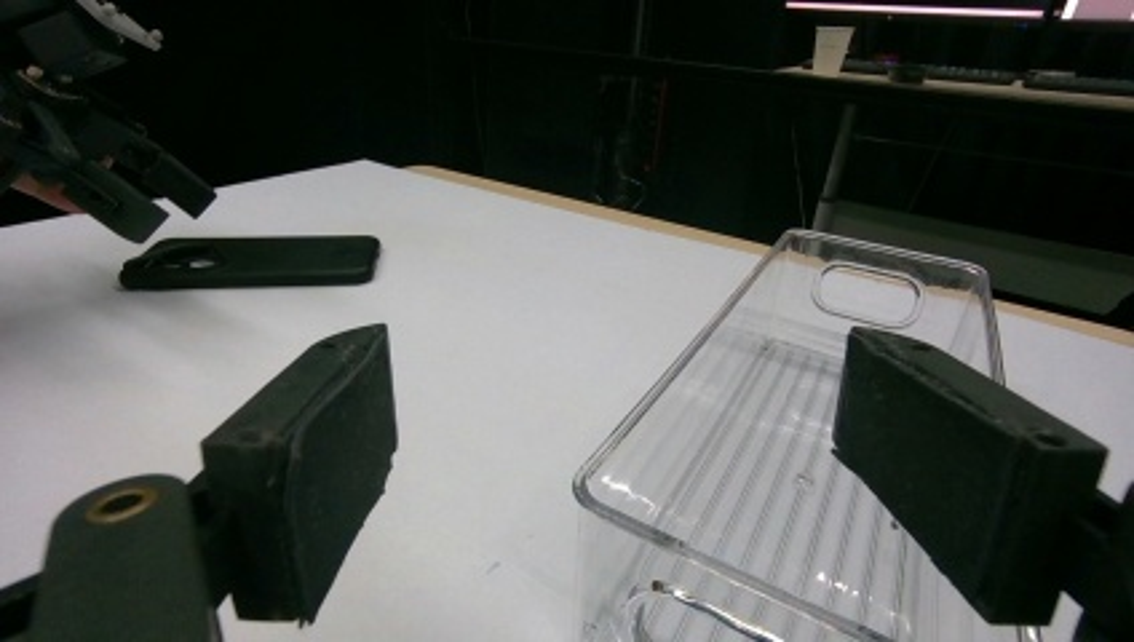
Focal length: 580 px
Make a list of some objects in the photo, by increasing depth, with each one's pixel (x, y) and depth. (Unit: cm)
- clear plastic bin: [720, 506]; 23.9 cm
- black phone case: [276, 260]; 41.9 cm
- black keyboard: [1068, 84]; 117.7 cm
- white cup: [833, 44]; 126.6 cm
- black keyboard: [851, 65]; 135.0 cm

